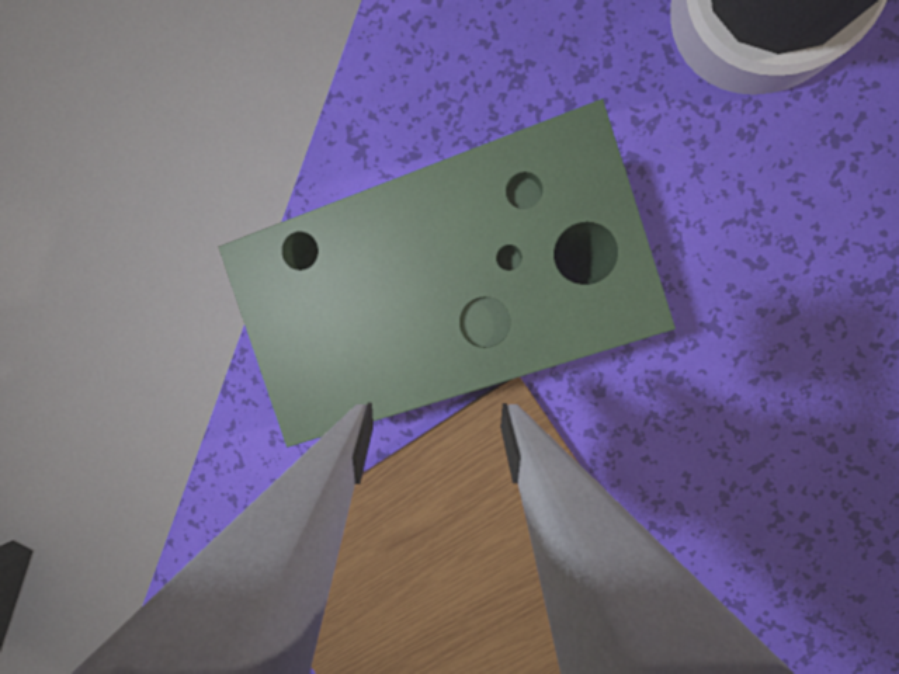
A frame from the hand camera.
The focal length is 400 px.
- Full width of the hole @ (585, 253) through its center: 0.9 inches
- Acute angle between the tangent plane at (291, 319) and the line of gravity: 90°
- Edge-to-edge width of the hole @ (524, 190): 0.6 inches
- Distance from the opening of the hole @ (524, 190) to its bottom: 0.3 inches
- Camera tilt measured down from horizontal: 83°
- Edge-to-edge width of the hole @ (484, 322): 0.8 inches
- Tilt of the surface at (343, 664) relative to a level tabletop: 0°
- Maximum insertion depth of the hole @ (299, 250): 0.8 inches
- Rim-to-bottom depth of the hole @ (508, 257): 0.5 inches
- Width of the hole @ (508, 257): 0.4 inches
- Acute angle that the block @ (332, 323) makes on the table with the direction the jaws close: 19°
